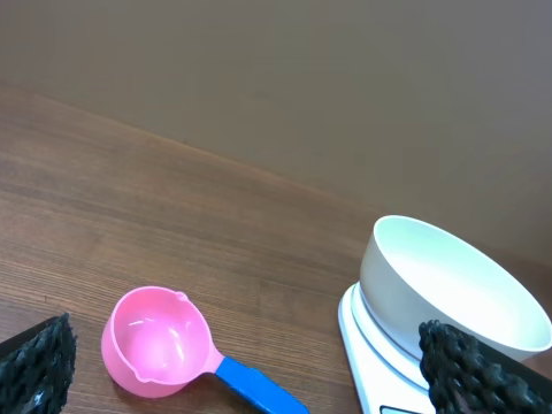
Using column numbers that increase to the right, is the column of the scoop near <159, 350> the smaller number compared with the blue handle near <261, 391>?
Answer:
yes
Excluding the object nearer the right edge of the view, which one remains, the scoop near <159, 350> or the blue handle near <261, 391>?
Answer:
the scoop
